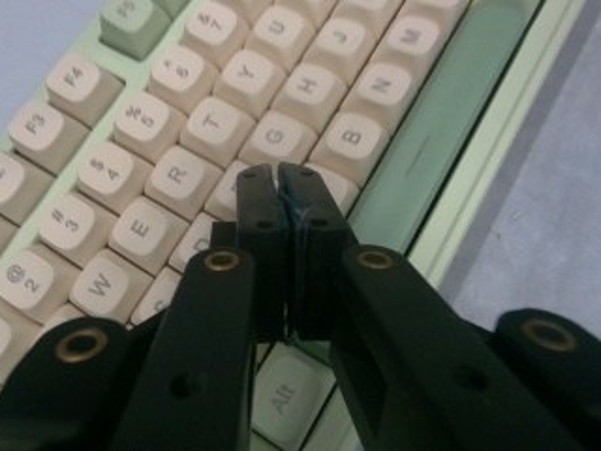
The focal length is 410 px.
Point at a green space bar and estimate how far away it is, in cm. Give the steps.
Pixel: (395, 200)
Opposite edges: (415, 103), (468, 132)
Size in the image = √((468 - 415)² + (132 - 103)²) = 60 px
Real size ≈ 1.7 cm
Depth = focal length · real size / size in the image = 410 · 1.7 / 60 = 11.6 cm
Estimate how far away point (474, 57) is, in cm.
11.7
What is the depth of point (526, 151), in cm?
13.4
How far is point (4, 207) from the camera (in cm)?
11.9
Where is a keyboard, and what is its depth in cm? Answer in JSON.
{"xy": [370, 89], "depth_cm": 11.7}
